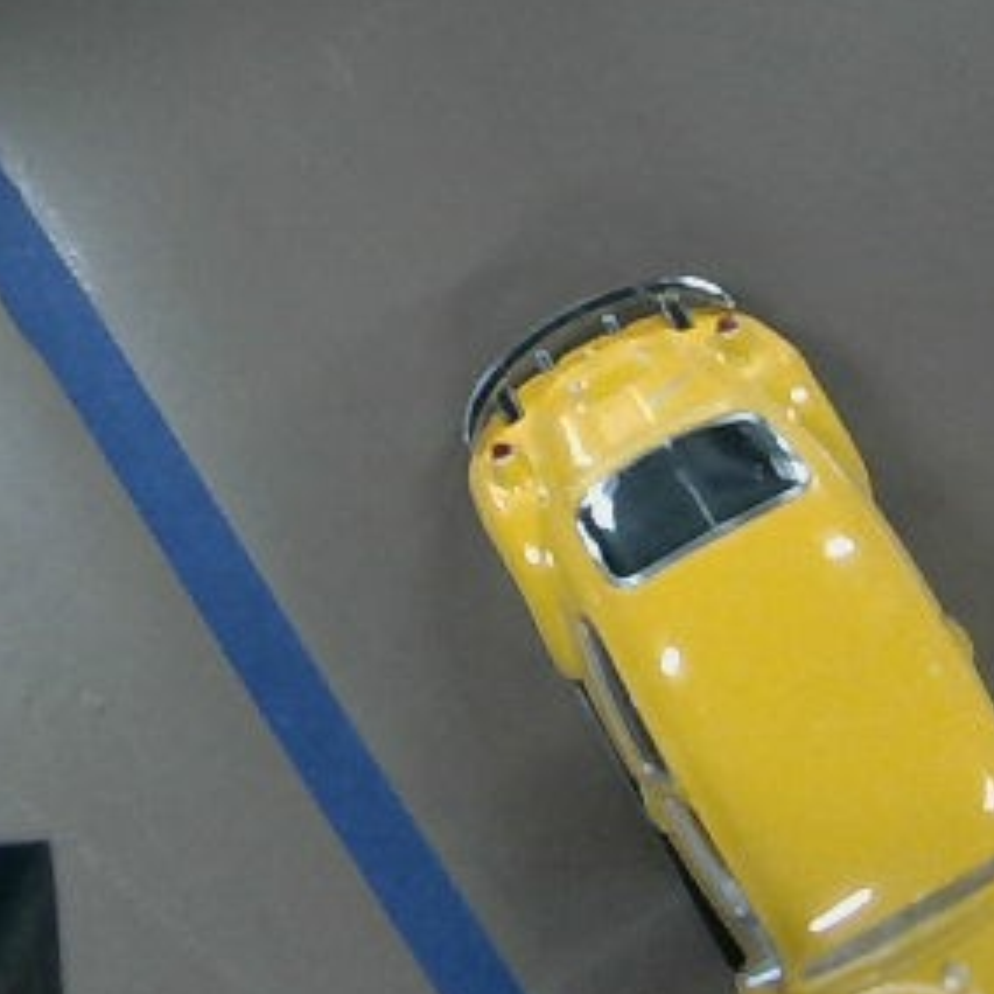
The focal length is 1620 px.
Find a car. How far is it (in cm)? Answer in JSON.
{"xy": [705, 558], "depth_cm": 19.0}
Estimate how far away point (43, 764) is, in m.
0.23
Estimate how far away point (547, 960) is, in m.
0.22
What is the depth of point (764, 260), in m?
0.23
